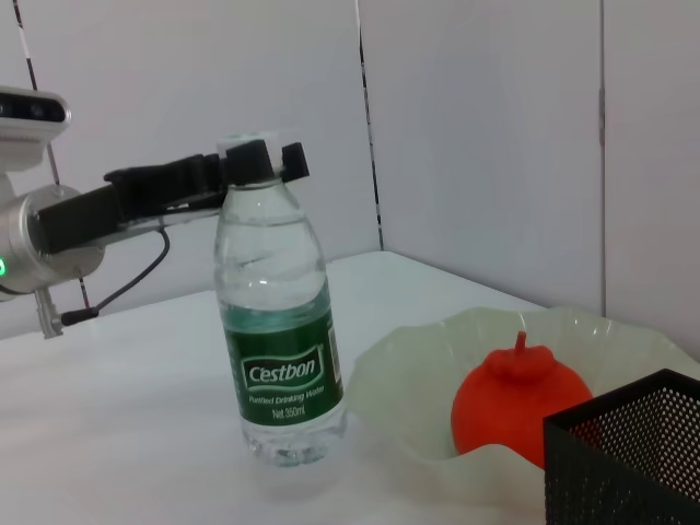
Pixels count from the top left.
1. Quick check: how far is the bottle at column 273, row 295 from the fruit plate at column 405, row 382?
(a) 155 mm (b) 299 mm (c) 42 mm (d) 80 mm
a
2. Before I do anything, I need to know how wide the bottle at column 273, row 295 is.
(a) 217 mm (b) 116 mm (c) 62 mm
c
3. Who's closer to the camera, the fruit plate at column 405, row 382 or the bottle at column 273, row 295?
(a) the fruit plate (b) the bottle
b
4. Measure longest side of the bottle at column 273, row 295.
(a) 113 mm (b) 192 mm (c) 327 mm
b
